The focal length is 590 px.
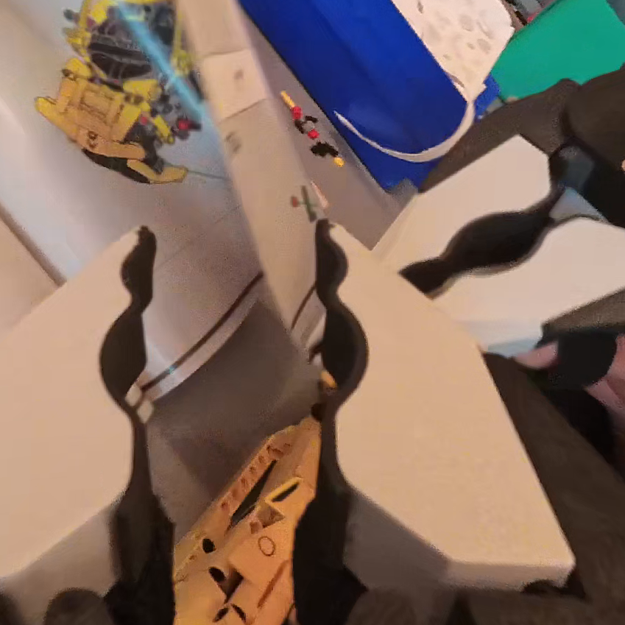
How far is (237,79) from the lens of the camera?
5.58 inches

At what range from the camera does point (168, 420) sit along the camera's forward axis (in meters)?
0.24

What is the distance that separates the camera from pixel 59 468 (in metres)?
0.07

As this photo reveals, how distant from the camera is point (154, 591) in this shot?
183mm

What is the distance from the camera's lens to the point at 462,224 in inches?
7.57

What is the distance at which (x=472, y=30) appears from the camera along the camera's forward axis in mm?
603

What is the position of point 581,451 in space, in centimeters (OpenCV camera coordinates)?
(3.4, 1.8, 8.3)

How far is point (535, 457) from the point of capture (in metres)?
0.08

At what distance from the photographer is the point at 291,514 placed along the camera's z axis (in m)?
0.20

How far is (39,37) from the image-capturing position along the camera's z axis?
23.4cm
